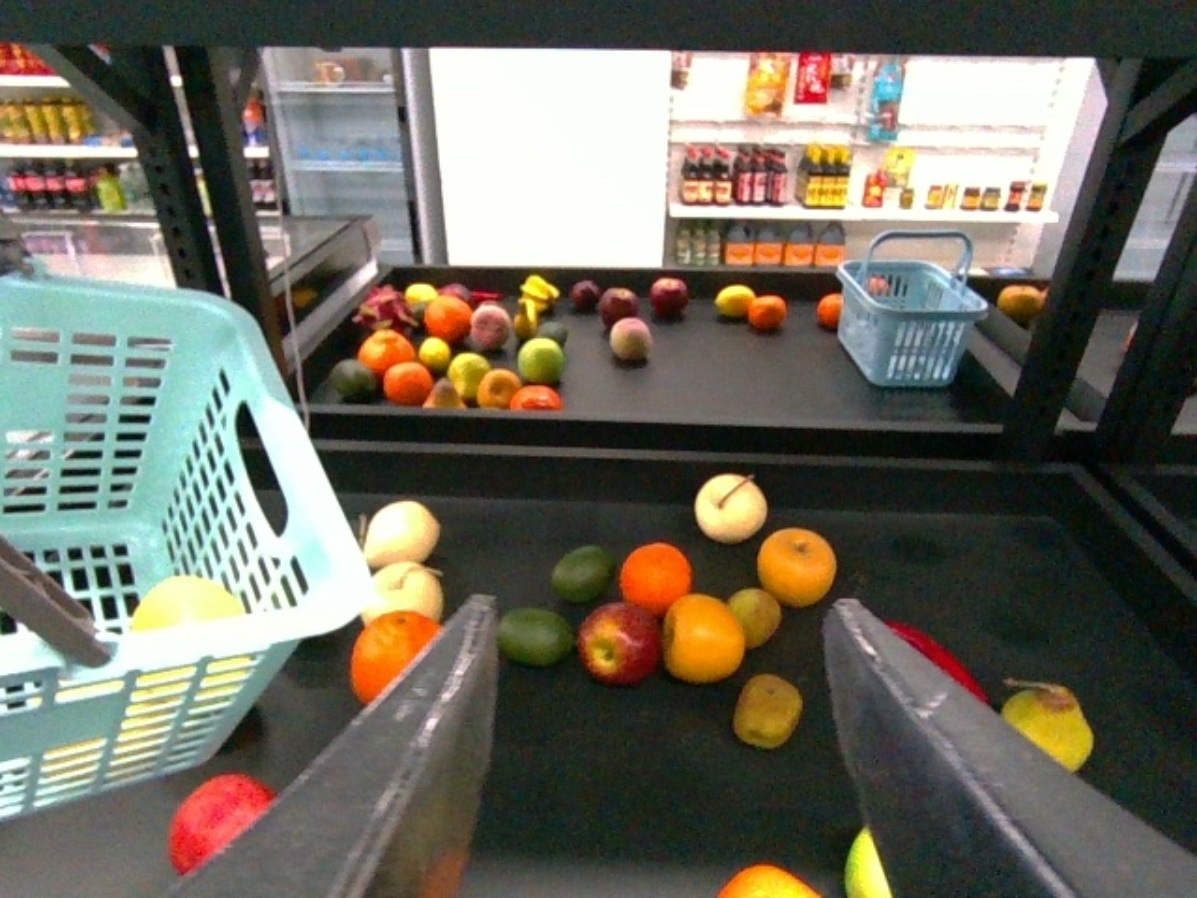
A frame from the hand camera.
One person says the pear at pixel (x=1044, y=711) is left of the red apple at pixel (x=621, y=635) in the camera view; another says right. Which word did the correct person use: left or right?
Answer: Right.
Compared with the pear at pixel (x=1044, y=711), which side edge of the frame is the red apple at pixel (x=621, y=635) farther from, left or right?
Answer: Right.
